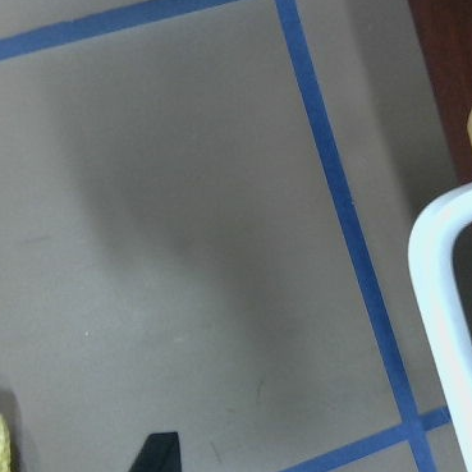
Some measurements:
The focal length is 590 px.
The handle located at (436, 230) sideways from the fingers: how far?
right: 1.9 centimeters
